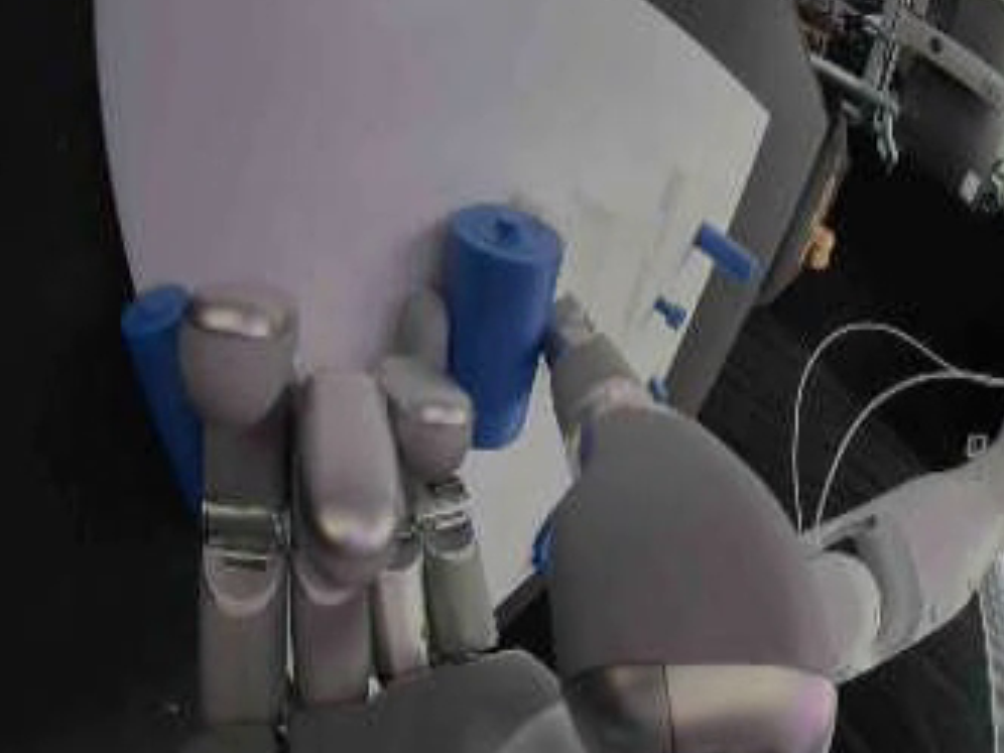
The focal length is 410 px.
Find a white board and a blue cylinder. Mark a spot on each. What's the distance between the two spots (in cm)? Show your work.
White board: pixel (312, 58), depth ~ 6.4 cm
Blue cylinder: pixel (500, 264), depth ~ 10.4 cm
Offset in the image plane ~ 4.5 cm
Depth offset = 10.4 - 6.4 = 4.0 cm
Total distance = sqrt(offset in the image plane**2 + depth offset**2) = sqrt(4.5**2 + 4.0**2) = 6.0 cm
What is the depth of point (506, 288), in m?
0.108
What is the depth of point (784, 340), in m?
2.264
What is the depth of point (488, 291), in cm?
10.9
